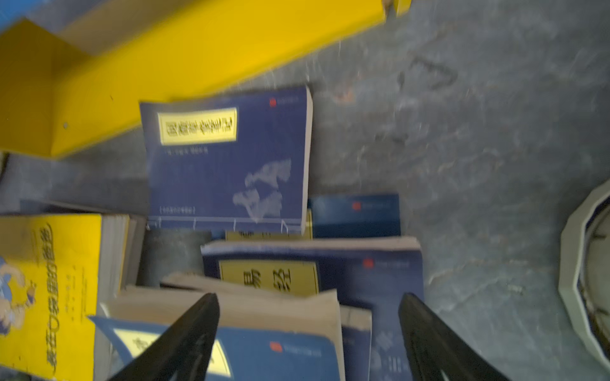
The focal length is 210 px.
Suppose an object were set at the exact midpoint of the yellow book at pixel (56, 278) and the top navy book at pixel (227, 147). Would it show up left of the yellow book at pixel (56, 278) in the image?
no

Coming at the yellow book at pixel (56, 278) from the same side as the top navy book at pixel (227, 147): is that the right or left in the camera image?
right

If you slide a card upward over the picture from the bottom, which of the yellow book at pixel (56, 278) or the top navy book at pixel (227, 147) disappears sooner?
the yellow book

